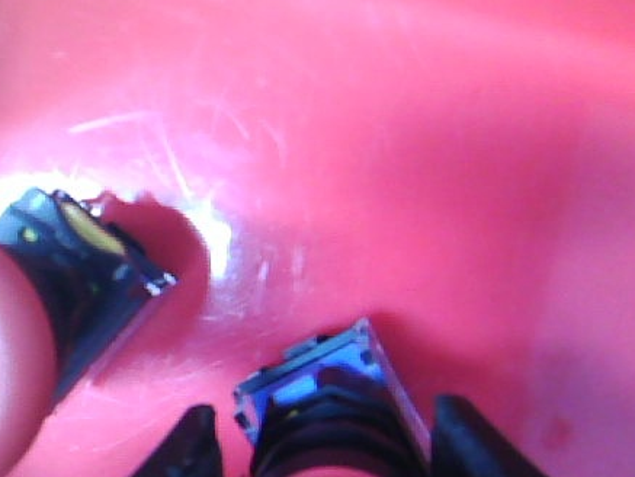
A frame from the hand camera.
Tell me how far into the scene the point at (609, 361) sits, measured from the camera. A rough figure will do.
163 mm
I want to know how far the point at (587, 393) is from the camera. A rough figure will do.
163 mm
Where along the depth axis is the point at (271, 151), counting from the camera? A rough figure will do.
159 mm
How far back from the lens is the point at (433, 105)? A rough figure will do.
159 mm
